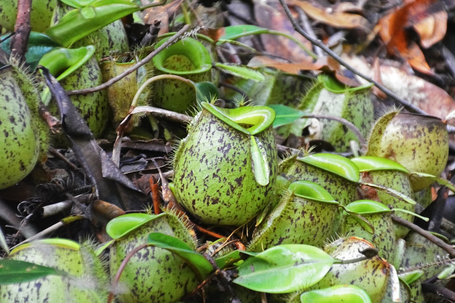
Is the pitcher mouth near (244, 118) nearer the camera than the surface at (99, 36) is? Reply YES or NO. YES.
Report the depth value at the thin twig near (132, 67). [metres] 0.368 m.
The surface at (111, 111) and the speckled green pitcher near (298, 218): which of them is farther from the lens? The surface at (111, 111).
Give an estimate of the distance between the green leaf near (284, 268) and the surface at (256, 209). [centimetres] 3.6 cm.
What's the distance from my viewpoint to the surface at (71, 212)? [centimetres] 33.3 cm.
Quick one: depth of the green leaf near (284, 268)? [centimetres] 29.9 cm.
